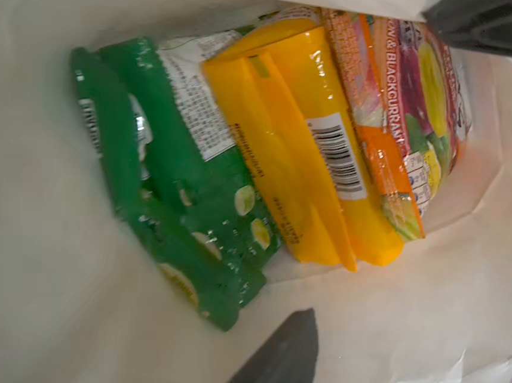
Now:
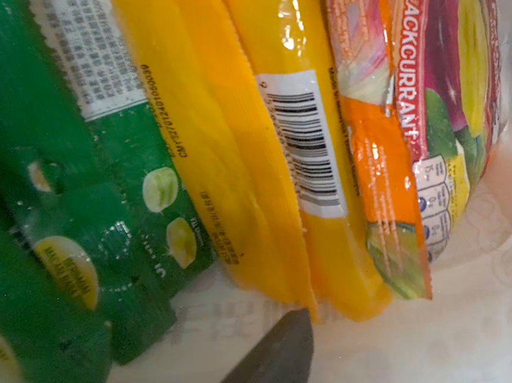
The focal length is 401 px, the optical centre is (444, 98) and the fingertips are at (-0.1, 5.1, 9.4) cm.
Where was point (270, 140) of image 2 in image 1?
[316, 157]
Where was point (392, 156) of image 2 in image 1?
[390, 154]
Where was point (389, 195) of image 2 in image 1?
[392, 178]
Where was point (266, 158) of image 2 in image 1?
[314, 169]
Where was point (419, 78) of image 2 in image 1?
[400, 108]
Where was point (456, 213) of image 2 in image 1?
[433, 184]
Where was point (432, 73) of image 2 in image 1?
[407, 104]
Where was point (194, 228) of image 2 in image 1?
[266, 225]
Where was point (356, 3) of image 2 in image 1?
[360, 73]
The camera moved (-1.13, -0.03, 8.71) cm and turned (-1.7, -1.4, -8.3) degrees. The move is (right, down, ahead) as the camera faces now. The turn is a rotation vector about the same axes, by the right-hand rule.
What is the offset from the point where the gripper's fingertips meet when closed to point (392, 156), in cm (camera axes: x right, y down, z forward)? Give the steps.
Same point in image 1: (390, 154)
Lens distortion: small
Corrected for the turn = (390, 154) rotated by (1.7, 1.4, 8.3) degrees = (393, 134)
Disparity in y = 134 - 156 = -22 px
Pixels from centre = 134 - 98 = 36 px
Depth = (focal length * move down - pixels from centre * move ahead) / disparity = (401 * (-0.03) - 36 * 8.71) / (-22) = (-12.03 - 313.56) / (-22) = -325.59 / (-22) = 14.8 cm
Right of the camera = (x - centre x) * depth / focal length = (392 - 444) * 14.8 / 401 = -1.9 cm
Down from the camera = (y - centre y) * depth / focal length = (156 - 98) * 14.8 / 401 = 2.1 cm
From the fingertips = (right, down, depth) - fingertips = (-1.9, 2.1, 14.8) - (-0.1, 5.1, 9.4) = (-1.8, -3.0, 5.4) cm
Between the fingers? no
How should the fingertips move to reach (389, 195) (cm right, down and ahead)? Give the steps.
Same point in image 1: (392, 178)
Lens distortion: small
Corrected for the turn = (392, 178) rotated by (1.7, 1.4, 8.3) degrees = (392, 158)
Disparity in y = 158 - 195 = -37 px
Pixels from centre = 158 - 98 = 60 px
Depth = (focal length * move down - pixels from centre * move ahead) / disparity = (401 * (-0.03) - 60 * 8.71) / (-37) = (-12.03 - 522.6) / (-37) = -534.63 / (-37) = 14.4 cm
Right of the camera ≈ -2.0 cm
Down from the camera ≈ 3.3 cm
From the fingertips = (right, down, depth) - fingertips = (-2.0, 3.3, 14.4) - (-0.1, 5.1, 9.4) = (-1.9, -1.8, 5.0) cm
Between the fingers? no
